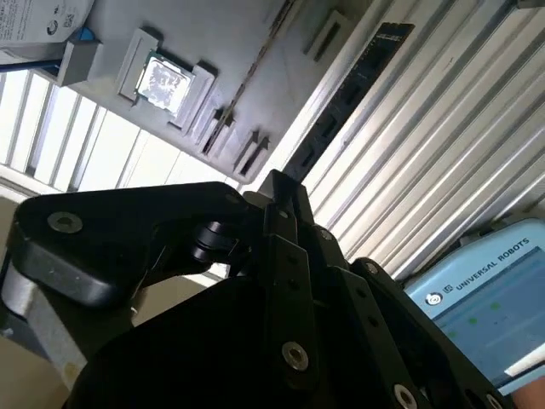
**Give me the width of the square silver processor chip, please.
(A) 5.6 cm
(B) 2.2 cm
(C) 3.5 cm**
C

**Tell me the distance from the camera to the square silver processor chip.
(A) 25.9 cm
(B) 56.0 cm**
A

